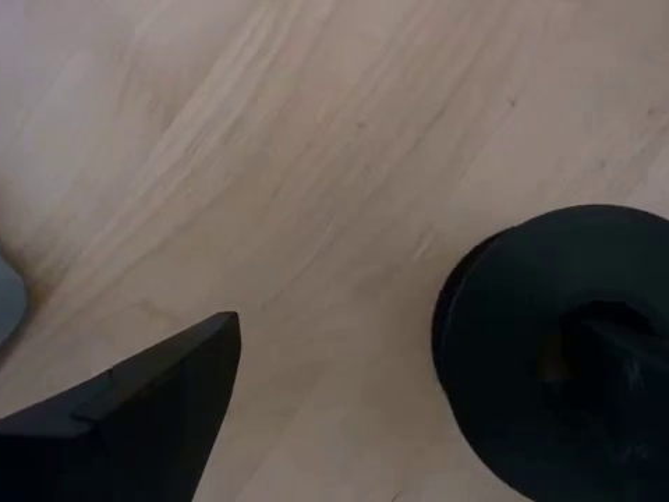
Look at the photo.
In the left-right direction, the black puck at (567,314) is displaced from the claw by 37 mm to the right.
